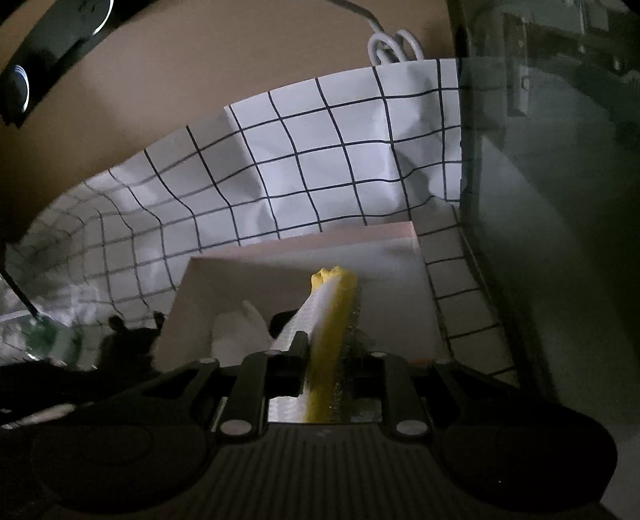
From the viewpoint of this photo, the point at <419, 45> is 16.4 centimetres away.
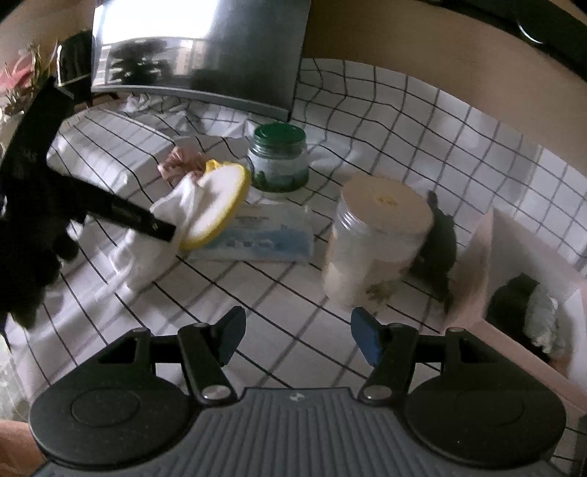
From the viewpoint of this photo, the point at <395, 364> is 6.7 centimetres away.
